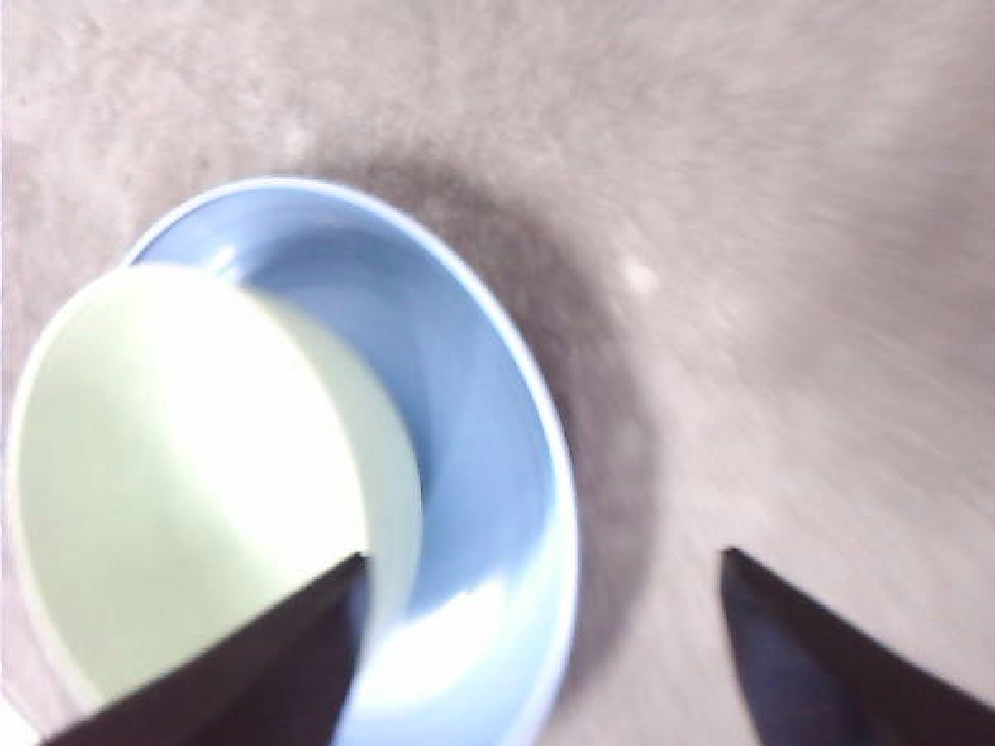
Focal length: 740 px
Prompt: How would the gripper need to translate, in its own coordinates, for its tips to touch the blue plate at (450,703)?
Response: left 0.028m; down 0.091m; forward 0.067m

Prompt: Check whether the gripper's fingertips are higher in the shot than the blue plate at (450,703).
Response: yes

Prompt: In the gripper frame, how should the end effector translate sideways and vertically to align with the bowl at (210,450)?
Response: left 0.107m; down 0.031m

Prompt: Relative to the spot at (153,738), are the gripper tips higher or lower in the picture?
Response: higher

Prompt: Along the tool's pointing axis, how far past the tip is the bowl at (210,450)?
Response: approx. 0.113m

